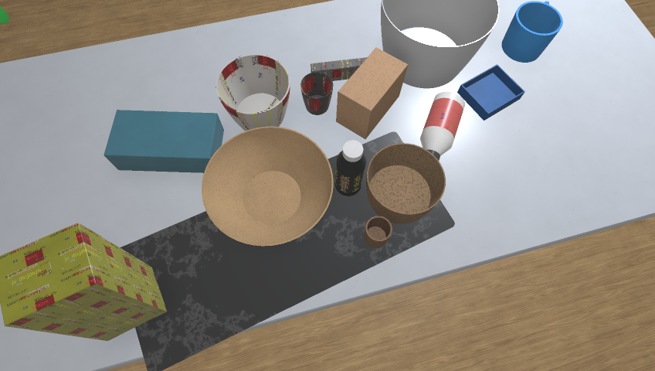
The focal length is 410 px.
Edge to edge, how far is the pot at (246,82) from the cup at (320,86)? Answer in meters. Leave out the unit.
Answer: 0.02
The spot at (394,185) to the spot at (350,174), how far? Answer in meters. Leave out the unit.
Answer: 0.12
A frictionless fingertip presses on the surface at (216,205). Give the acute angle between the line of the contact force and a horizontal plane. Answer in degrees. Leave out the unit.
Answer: 39
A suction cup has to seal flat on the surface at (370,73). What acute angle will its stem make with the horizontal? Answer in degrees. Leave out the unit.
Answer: 90
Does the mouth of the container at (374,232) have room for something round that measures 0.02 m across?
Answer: Yes.
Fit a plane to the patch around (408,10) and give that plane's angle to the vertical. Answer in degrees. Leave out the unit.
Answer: 12
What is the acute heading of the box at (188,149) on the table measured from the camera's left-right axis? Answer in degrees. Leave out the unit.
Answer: 2
